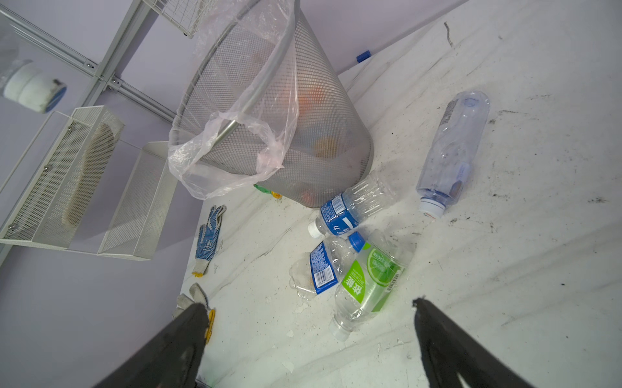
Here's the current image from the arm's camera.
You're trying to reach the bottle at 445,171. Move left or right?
Right.
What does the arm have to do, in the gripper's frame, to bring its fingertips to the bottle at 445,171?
Right 7.7 inches, down 1.2 inches and forward 8.6 inches.
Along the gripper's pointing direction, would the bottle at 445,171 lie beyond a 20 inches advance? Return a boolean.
False
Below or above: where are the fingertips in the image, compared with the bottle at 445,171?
Below.
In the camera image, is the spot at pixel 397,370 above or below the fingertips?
Below.
